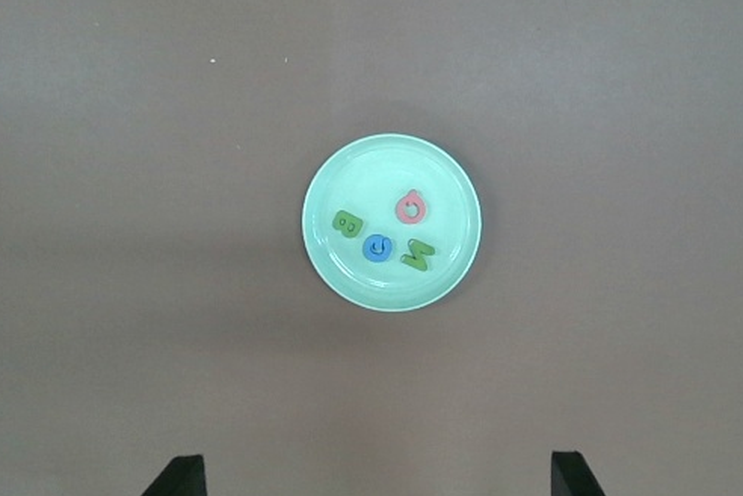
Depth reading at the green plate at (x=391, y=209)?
Depth: 67 centimeters.
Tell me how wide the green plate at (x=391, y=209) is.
Something like 20 centimeters.
